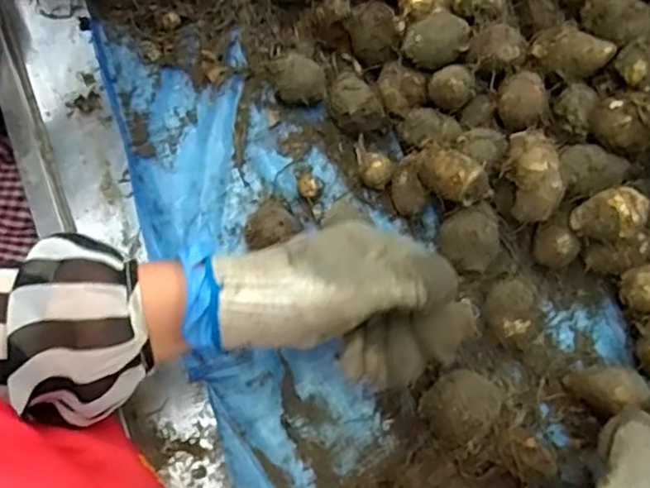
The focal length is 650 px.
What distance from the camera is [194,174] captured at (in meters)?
0.516

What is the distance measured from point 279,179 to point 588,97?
0.239 m

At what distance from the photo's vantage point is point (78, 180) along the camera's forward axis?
0.522 meters

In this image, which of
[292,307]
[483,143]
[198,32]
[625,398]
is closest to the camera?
[292,307]

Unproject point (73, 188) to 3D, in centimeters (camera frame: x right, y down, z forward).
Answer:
(-20.2, -4.5, 52.0)

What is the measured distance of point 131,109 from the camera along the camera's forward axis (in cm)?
53.8

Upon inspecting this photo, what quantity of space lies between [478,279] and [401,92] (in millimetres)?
156

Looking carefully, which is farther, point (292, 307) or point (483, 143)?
point (483, 143)

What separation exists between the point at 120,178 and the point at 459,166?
26.6 centimetres

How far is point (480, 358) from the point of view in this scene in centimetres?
46.0

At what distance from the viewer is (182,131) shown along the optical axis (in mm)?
525

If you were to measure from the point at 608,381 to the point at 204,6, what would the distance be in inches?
17.21

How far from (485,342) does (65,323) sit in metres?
0.277

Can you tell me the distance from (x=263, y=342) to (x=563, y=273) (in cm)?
23.4

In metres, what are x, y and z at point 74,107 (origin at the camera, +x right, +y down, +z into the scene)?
(-0.209, -0.114, 0.542)

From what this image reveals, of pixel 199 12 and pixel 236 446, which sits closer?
pixel 236 446

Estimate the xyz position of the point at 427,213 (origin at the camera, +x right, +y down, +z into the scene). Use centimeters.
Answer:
(7.9, -2.3, 50.1)

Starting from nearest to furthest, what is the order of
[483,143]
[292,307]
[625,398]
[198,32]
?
[292,307], [625,398], [483,143], [198,32]

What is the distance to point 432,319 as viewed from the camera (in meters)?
0.372

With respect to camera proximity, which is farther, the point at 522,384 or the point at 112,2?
the point at 112,2

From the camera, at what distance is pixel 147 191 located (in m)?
0.516

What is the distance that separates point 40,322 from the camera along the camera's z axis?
335 millimetres

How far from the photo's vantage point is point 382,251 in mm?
377
